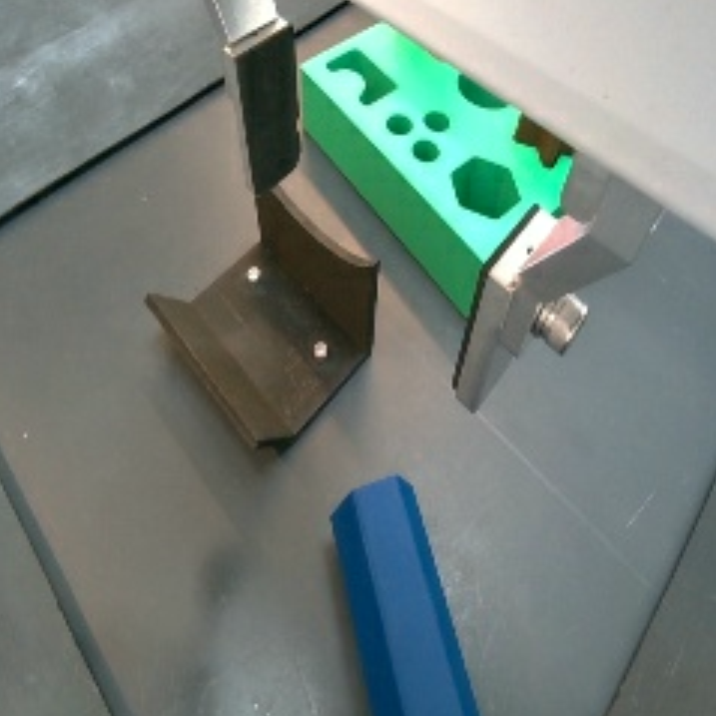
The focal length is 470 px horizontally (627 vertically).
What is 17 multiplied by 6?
It is 102.
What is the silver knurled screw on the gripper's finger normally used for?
It is normally used for fastening or tightening parts together by hand.
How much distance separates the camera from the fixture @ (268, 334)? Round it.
Roughly 34cm.
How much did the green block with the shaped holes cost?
The photo can't tell us what the green block cost.
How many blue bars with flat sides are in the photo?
There is one blue bar.
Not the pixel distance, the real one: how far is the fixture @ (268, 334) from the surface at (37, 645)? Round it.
Roughly 19cm.
